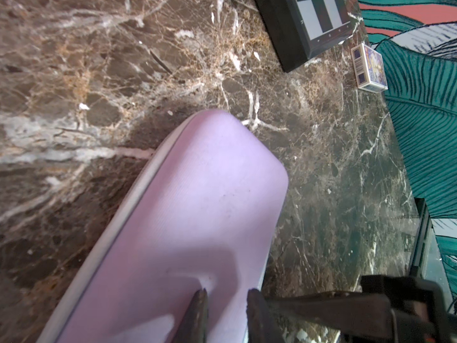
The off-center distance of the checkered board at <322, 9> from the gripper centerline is 4.2 in to the right.
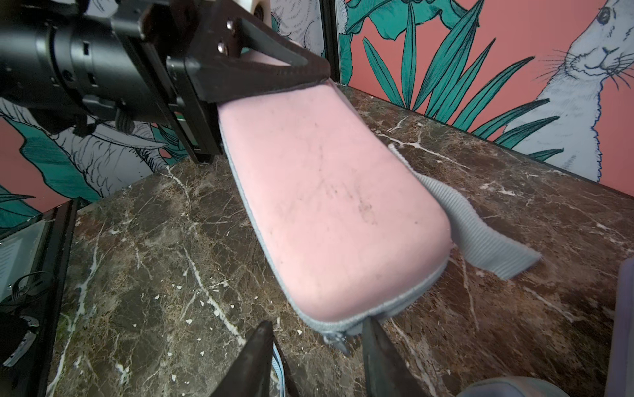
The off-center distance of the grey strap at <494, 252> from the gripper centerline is 3.1 in to the right.
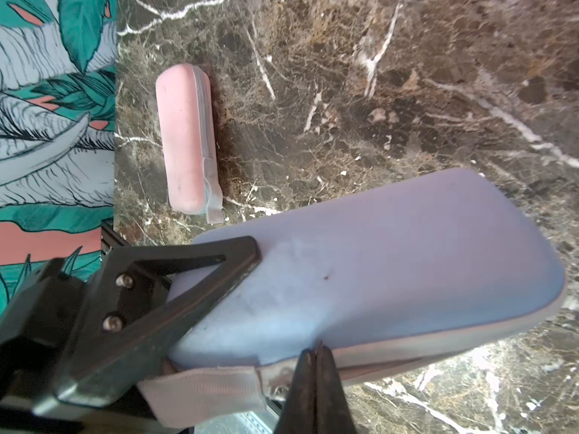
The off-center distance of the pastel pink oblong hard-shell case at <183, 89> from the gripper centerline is 6.3 in to the left.
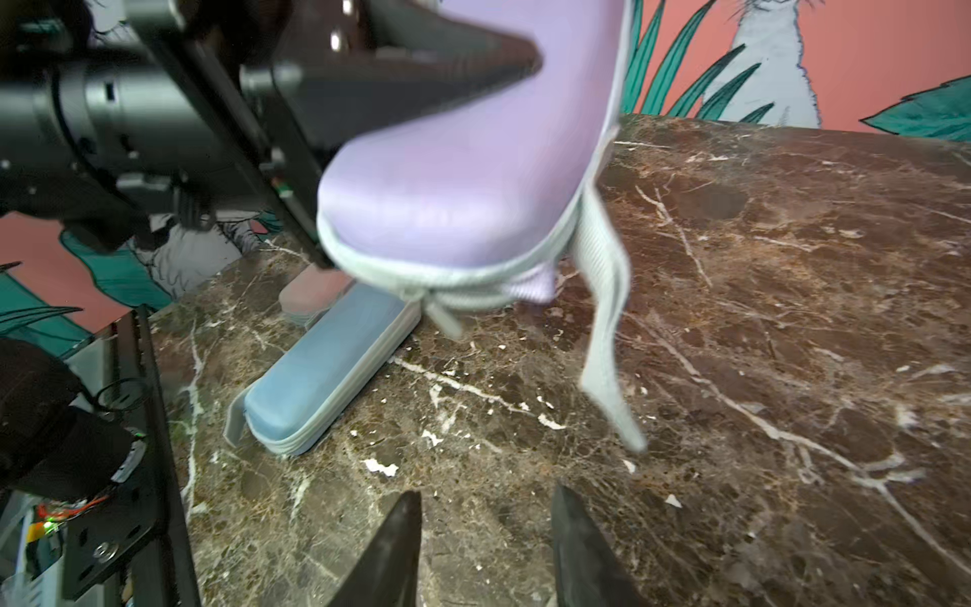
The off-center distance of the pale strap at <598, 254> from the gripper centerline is 1.2 in to the right.
